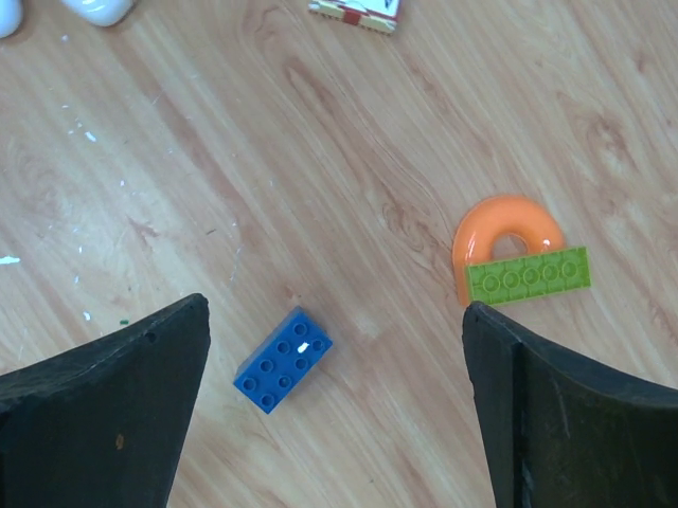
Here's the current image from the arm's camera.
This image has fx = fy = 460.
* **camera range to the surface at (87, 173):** 0.323 m
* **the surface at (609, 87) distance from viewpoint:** 0.373 m
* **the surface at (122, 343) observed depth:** 0.106 m
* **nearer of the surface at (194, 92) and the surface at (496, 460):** the surface at (496, 460)
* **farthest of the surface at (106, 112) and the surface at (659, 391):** the surface at (106, 112)
